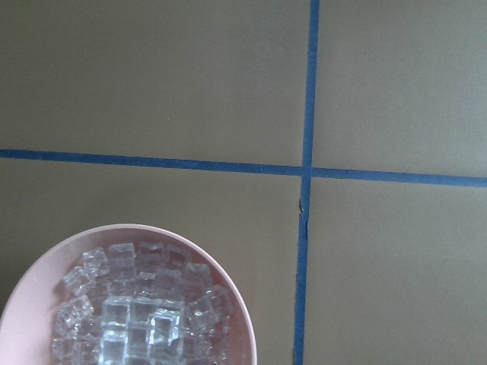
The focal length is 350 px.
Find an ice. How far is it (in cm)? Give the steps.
Position in the image: (78, 281)
Edge pixels: (69, 272), (87, 290)
Size in pixels = √((87 - 69)² + (290 - 272)²) = 25 px
Real size ≈ 2.3 cm
Distance = focal length × real size / size in pixels = 350 × 2.3 / 25 = 32.2 cm
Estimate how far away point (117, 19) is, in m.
0.410
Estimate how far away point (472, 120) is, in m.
0.380
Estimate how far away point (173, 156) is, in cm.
38.7
